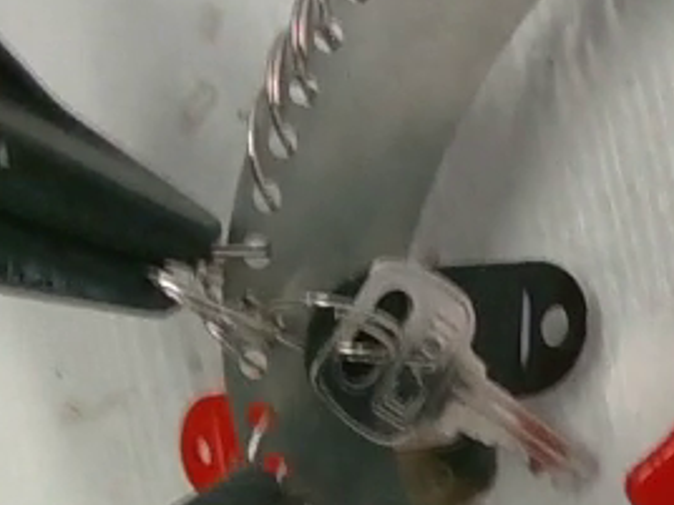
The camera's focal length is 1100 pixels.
The direct distance between the surface at (670, 368) and the surface at (381, 1) works out to 7 centimetres.
Between the surface at (59, 481) and the surface at (114, 212), the more distant from the lens is the surface at (59, 481).
The distance from the camera to the surface at (531, 395) is 18 centimetres.
